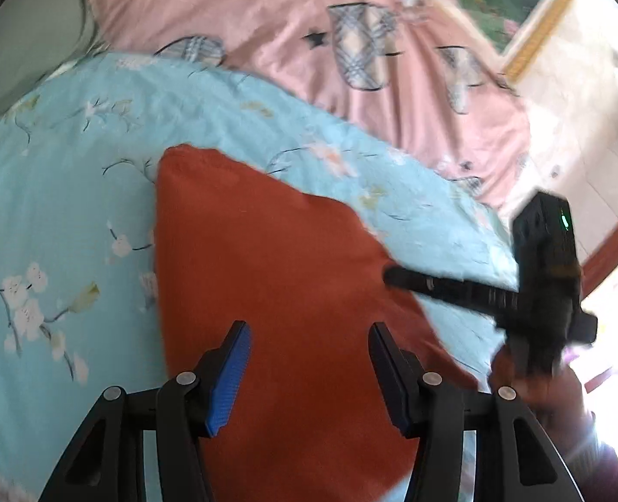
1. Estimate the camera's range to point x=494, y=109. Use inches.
Roughly 24.0 in
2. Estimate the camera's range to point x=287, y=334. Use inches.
Roughly 7.1 in
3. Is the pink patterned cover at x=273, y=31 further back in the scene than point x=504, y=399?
Yes
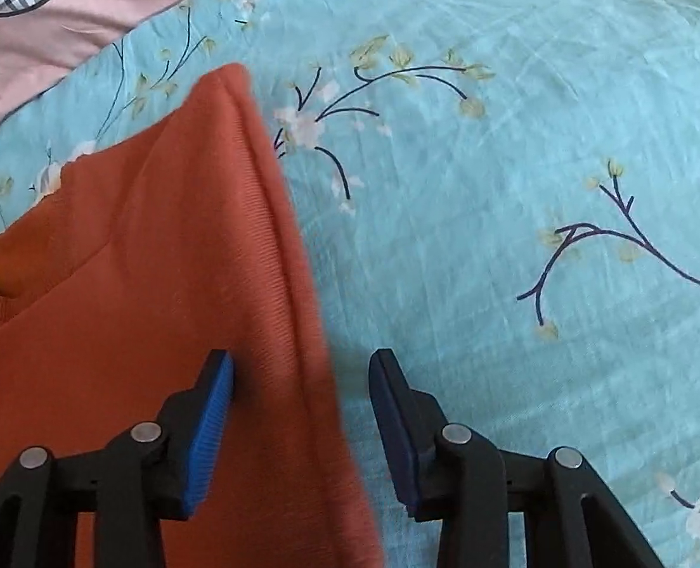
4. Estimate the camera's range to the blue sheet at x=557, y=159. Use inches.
Roughly 4.7 in
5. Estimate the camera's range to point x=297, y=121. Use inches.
Roughly 6.5 in
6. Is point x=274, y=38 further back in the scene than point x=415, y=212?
Yes
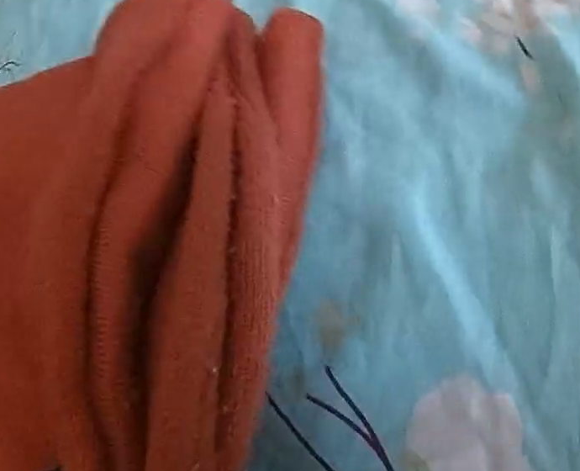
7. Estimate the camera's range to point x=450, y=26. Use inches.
Roughly 6.2 in
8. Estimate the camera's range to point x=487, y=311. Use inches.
Roughly 4.5 in
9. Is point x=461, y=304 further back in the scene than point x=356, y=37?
No
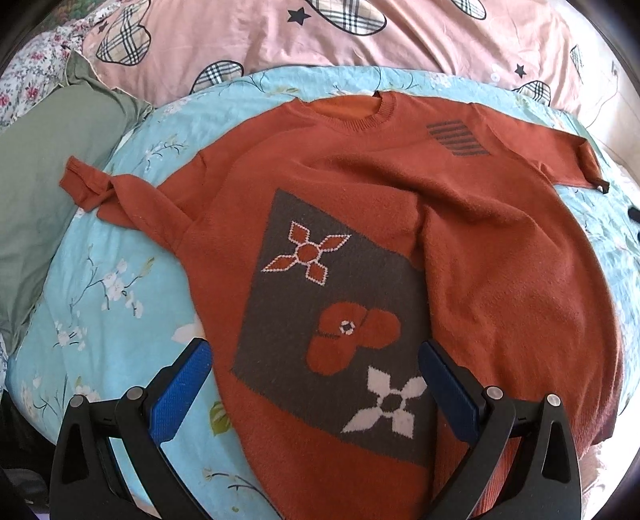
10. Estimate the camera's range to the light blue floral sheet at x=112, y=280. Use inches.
Roughly 9.0 in
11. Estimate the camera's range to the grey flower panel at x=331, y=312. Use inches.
Roughly 7.5 in
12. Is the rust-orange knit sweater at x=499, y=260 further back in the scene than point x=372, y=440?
Yes
